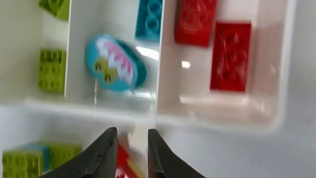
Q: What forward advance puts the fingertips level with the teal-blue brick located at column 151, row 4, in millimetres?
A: 155 mm
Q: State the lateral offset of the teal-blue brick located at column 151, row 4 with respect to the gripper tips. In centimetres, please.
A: right: 1.4 cm
